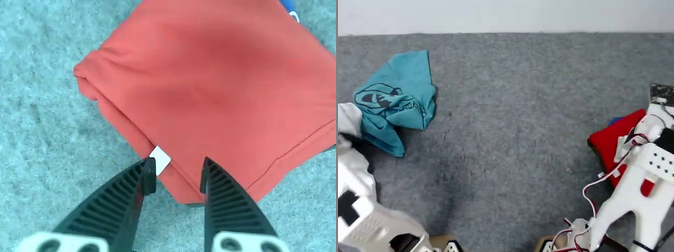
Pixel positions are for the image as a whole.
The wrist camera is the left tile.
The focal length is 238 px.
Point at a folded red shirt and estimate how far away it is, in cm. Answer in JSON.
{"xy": [210, 89], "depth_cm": 15.9}
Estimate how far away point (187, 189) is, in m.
0.18
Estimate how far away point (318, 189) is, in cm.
24.6
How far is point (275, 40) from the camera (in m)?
0.16
